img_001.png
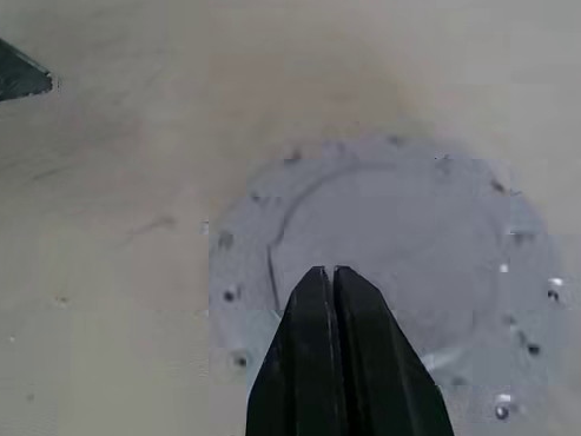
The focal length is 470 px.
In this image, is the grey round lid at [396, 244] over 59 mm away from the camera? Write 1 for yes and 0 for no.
1
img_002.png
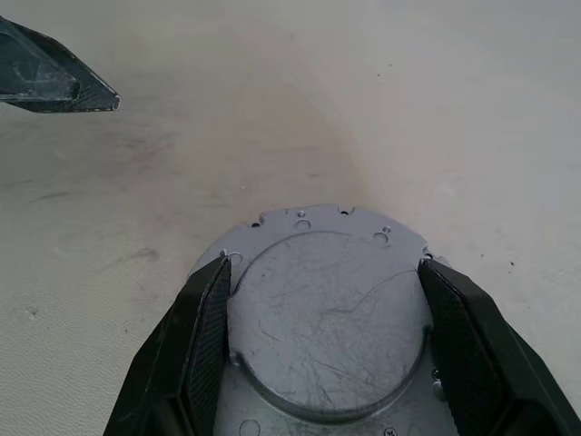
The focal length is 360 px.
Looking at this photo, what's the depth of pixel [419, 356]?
87 mm
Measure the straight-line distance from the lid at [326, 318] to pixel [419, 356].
24 mm
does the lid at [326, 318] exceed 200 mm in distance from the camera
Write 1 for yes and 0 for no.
0
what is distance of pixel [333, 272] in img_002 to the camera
100 mm
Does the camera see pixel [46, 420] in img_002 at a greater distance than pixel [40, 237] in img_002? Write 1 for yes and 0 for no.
0
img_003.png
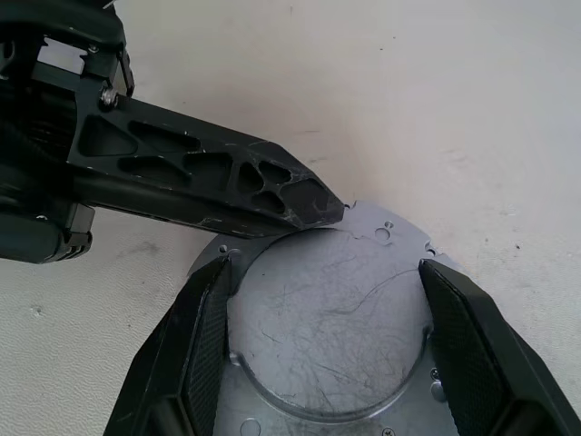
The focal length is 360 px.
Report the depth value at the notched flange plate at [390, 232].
111 mm
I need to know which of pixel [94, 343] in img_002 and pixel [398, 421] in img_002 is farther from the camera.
Pixel [94, 343] in img_002
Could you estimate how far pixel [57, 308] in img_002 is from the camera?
127 mm
